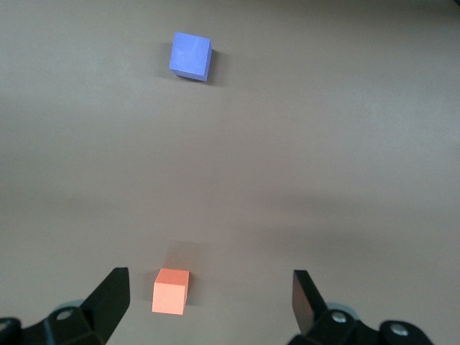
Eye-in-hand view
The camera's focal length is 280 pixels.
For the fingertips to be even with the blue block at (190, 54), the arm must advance 32.5 centimeters.
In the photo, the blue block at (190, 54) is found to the left of the gripper.
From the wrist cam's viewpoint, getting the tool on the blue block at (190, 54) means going up.
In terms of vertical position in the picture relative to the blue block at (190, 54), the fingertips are further down.
